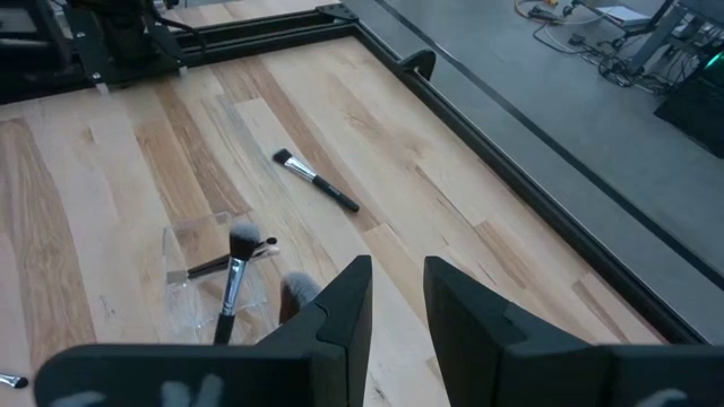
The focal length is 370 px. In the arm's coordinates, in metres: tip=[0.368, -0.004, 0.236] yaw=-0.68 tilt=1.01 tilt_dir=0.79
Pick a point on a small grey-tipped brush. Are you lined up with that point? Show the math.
Small grey-tipped brush: at (300, 288)
Where the gripper would land if it went straight down: (329, 403)
Offset right in the picture ~ -0.031 m
Offset up in the picture ~ 0.045 m
Picture right, in the arm's axes = (cos(yaw), sin(yaw)) = (cos(-0.68), sin(-0.68)) = (0.778, -0.629)
Picture up, in the arm's axes = (-sin(yaw), cos(yaw)) = (0.629, 0.778)
Move = offset right * picture right + offset up * picture up = -0.031 * (0.778, -0.629) + 0.045 * (0.629, 0.778) = (0.004, 0.055) m
New position = tip + move = (0.368, -0.004) + (0.004, 0.055) = (0.372, 0.051) m
Length of the move = sqrt(0.004**2 + 0.055**2) = 0.055 m
Lined up (within 0.02 m)? 0.055 >= 0.02, so no
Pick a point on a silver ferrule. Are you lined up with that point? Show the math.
Silver ferrule: at (238, 265)
Where the gripper would land if it went straight down: (329, 403)
Offset right in the picture ~ -0.077 m
Offset up in the picture ~ 0.071 m
Picture right, in the arm's axes = (cos(yaw), sin(yaw)) = (cos(-0.68), sin(-0.68)) = (0.778, -0.629)
Picture up, in the arm's axes = (-sin(yaw), cos(yaw)) = (0.629, 0.778)
Move = offset right * picture right + offset up * picture up = -0.077 * (0.778, -0.629) + 0.071 * (0.629, 0.778) = (-0.015, 0.104) m
New position = tip + move = (0.368, -0.004) + (-0.015, 0.104) = (0.353, 0.100) m
Length of the move = sqrt((-0.015)**2 + 0.104**2) = 0.105 m
Lined up (within 0.02 m)? 0.105 >= 0.02, so no
